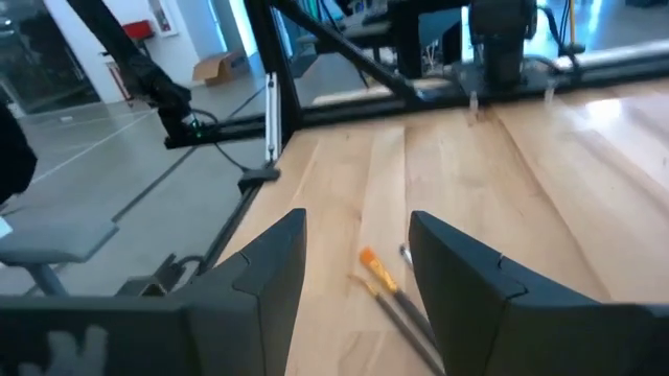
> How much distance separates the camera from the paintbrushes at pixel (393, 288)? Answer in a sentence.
Its depth is about 0.27 m.
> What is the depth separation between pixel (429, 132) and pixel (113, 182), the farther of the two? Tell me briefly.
Around 2.17 m, I think.
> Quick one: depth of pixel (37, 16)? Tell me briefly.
Looks like 4.32 m.
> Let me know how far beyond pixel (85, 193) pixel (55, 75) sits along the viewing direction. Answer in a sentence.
I'd say 1.97 m.
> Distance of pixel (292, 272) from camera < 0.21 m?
yes
